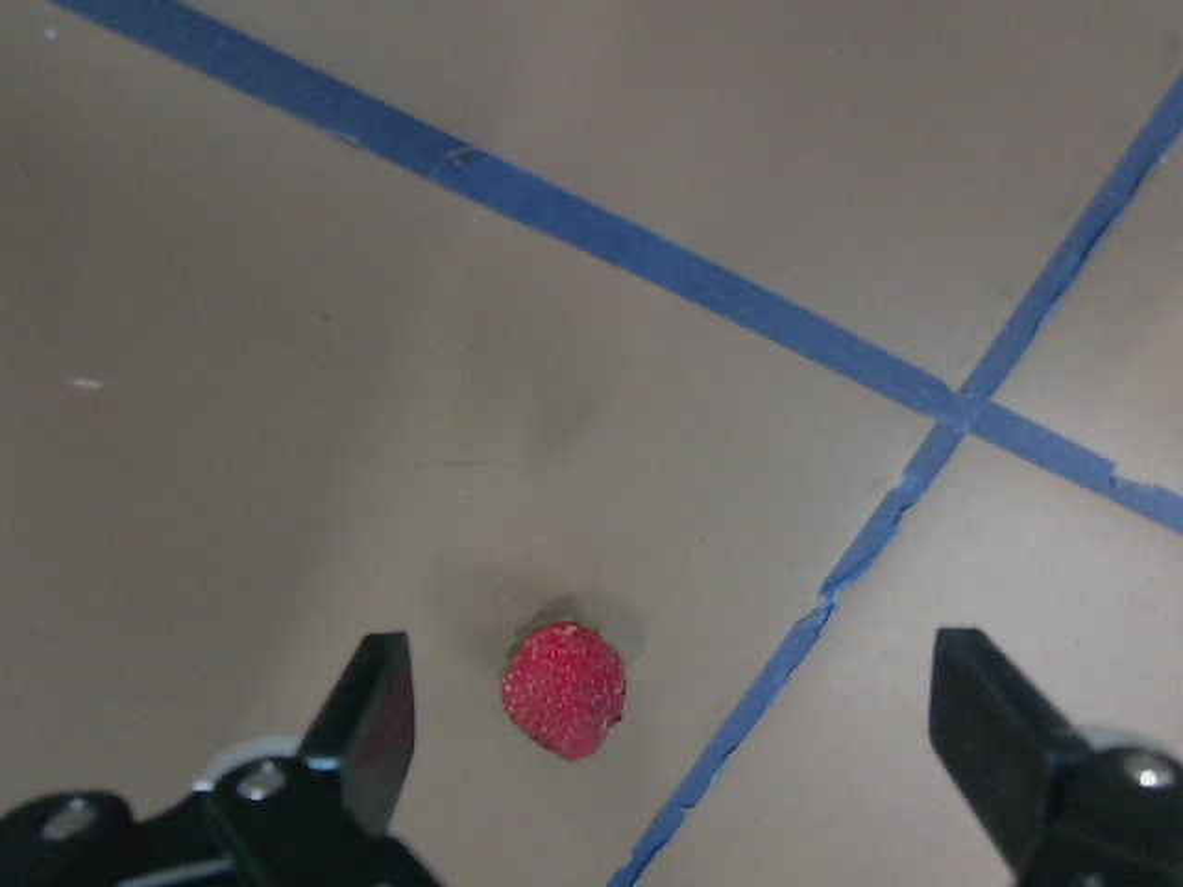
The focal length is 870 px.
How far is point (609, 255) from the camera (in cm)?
18.5
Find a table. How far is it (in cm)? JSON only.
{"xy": [278, 331], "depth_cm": 18.1}
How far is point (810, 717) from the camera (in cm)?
26.1
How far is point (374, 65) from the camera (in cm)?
16.2
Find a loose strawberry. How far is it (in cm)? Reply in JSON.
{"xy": [566, 688], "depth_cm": 20.9}
